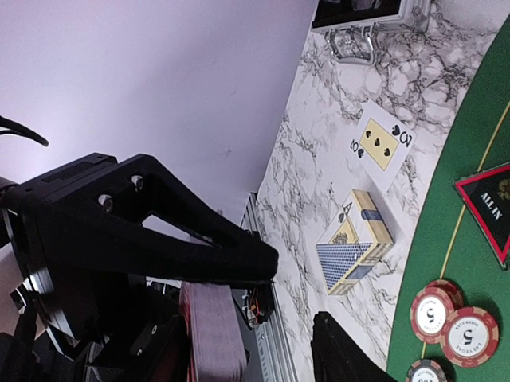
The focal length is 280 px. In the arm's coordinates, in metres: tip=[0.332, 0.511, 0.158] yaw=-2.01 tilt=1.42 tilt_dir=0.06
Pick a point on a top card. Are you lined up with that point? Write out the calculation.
Top card: at (383, 141)
Where the gripper would land if lowered straight down: (453, 306)
Gap right in the picture ≈ -0.022 m
Gap up in the picture ≈ 0.160 m
Picture right, in the arm's axes = (cos(yaw), sin(yaw)) = (cos(-2.01), sin(-2.01)) = (-0.425, -0.905)
Picture up, in the arm's axes = (-sin(yaw), cos(yaw)) = (0.905, -0.425)
Move = gap right × picture right + gap up × picture up = -0.022 × (-0.425, -0.905) + 0.160 × (0.905, -0.425) = (0.154, -0.048) m
Target = tip + move = (0.332, 0.511) + (0.154, -0.048) = (0.486, 0.463) m
Length of the move = √(0.154² + (-0.048)²) = 0.161 m
Lined up (within 0.02 m)? 0.161 ≥ 0.02, so no
